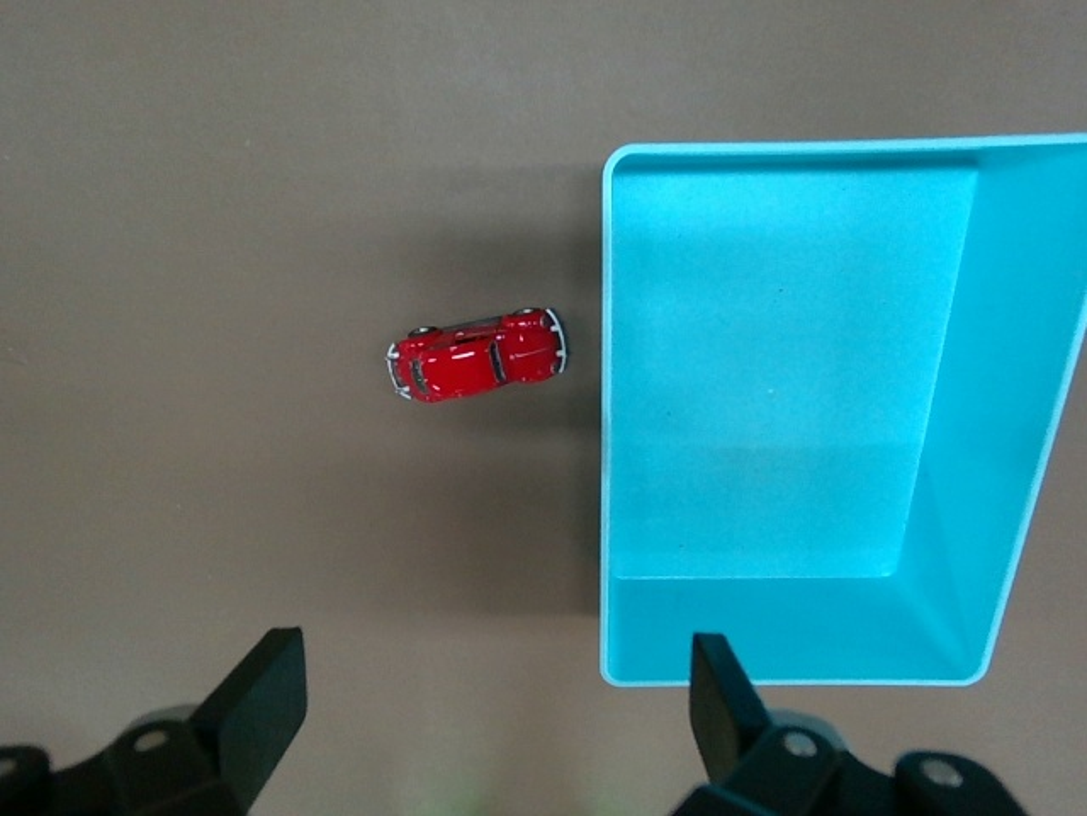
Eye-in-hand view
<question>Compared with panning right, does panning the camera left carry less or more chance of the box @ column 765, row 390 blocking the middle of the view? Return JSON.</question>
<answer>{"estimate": "less"}</answer>
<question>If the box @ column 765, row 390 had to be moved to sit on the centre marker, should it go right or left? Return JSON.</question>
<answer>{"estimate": "left"}</answer>
